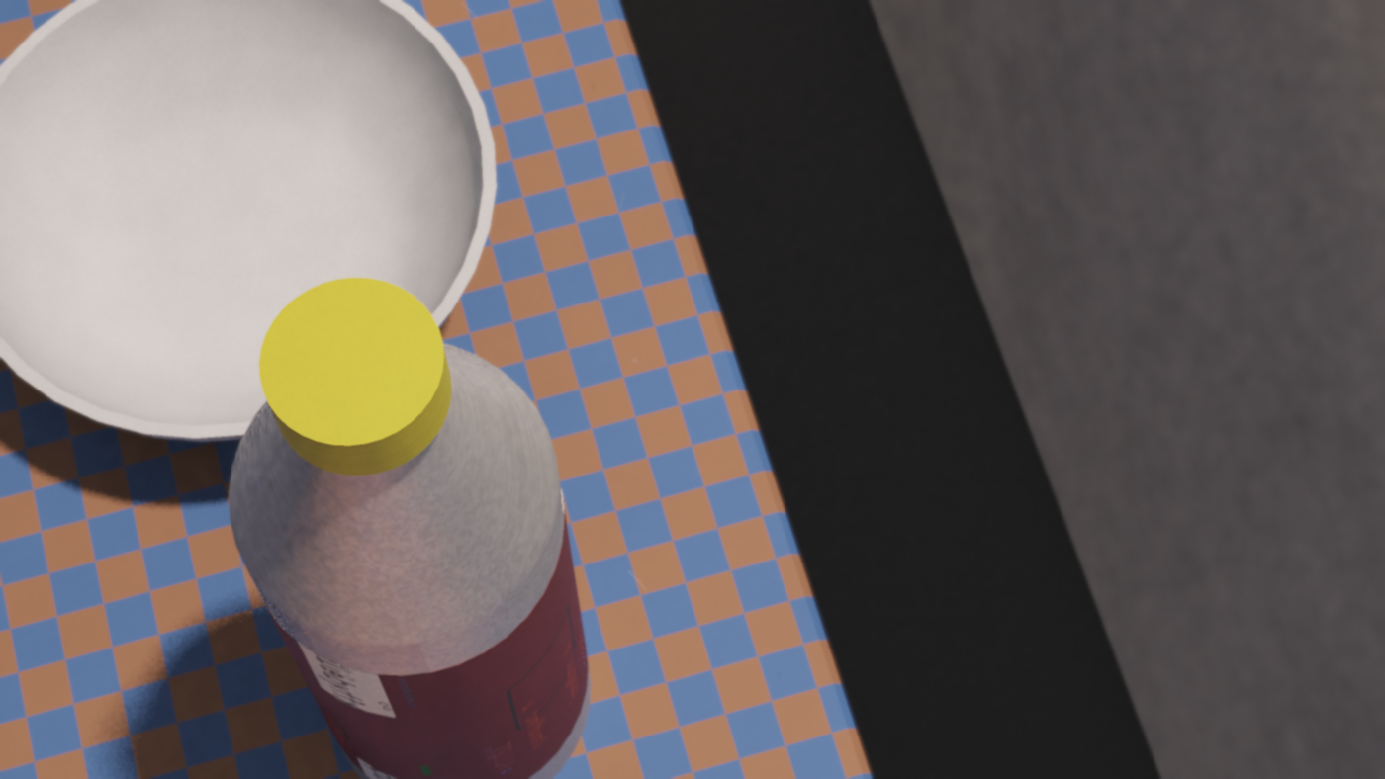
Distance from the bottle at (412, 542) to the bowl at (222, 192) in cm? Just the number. 22.1
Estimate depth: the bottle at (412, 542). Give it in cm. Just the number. 41.3
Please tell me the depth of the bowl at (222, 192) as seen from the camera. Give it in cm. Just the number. 60.7
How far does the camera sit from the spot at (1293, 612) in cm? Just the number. 90.9
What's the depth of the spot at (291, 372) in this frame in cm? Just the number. 38.8
